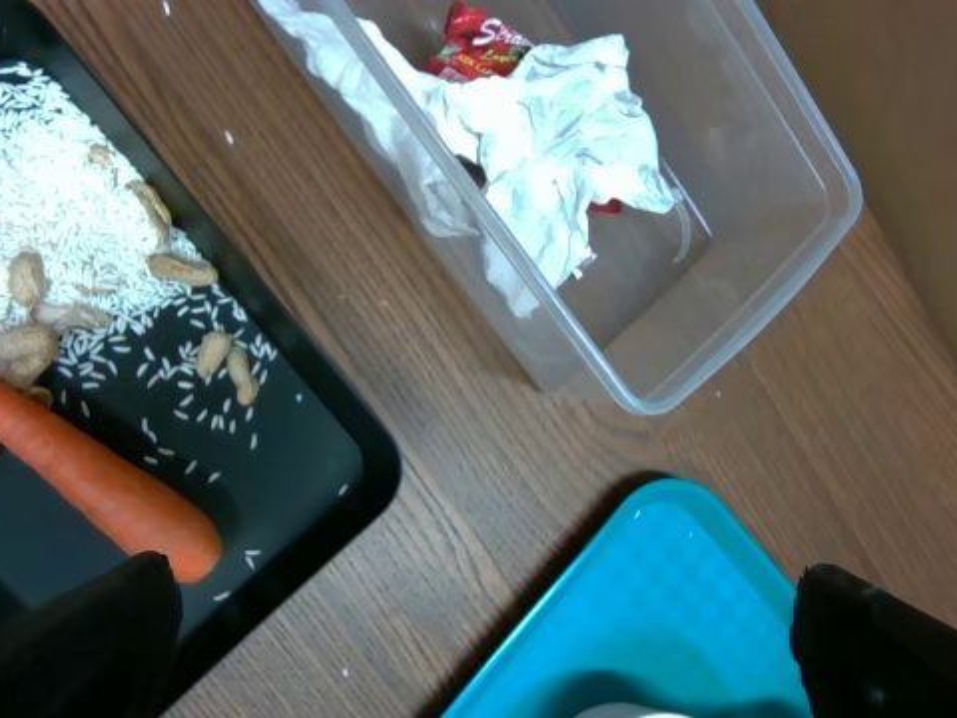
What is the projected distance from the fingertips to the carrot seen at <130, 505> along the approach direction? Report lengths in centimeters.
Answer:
13.9 centimeters forward.
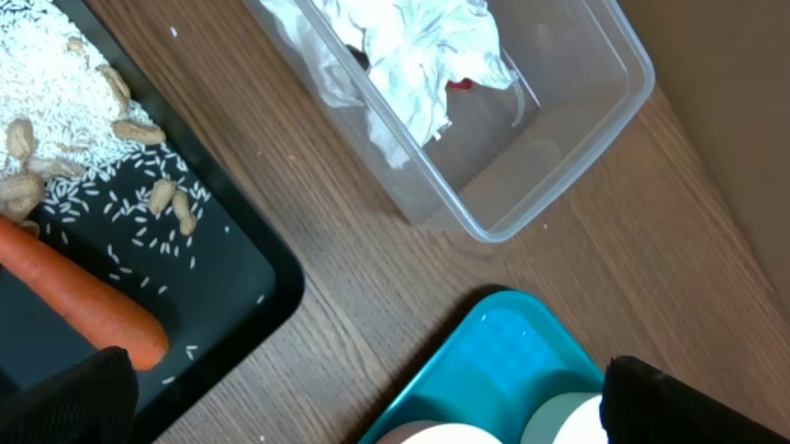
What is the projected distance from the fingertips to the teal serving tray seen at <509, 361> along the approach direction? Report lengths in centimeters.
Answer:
22.1 centimeters forward.
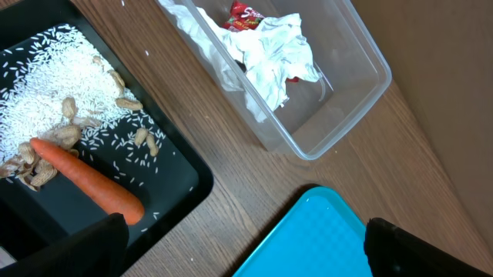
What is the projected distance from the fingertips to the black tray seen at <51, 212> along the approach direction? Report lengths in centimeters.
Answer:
13.3 centimeters forward.
